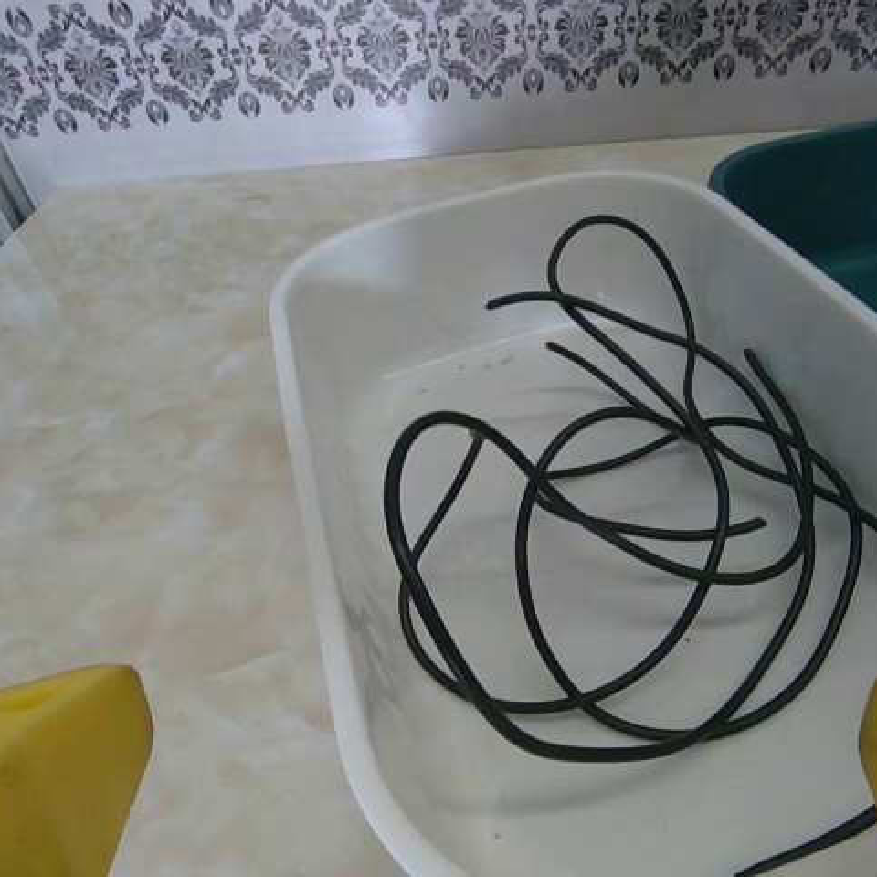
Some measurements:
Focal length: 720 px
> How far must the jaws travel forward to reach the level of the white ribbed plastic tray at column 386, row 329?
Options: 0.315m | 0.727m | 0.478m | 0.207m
0.207m
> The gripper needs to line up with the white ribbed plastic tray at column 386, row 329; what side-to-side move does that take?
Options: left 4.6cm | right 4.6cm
left 4.6cm
